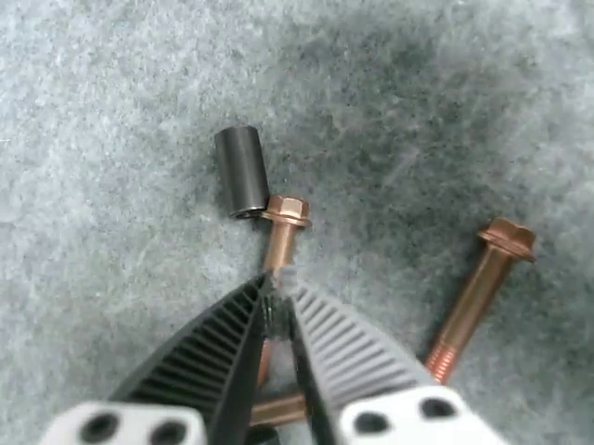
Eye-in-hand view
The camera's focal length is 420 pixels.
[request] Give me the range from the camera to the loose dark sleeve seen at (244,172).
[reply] approximately 157 mm
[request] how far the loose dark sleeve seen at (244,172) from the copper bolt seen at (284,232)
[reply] approximately 27 mm
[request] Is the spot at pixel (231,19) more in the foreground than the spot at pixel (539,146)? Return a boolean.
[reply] false
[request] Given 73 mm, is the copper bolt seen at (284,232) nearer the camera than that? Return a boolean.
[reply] false
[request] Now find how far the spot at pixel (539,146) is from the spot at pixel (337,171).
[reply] approximately 69 mm
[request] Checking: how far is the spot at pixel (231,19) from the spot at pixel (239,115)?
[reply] approximately 43 mm
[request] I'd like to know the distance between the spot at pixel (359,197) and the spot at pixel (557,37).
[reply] approximately 87 mm
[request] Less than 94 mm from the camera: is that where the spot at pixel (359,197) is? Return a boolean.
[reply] false
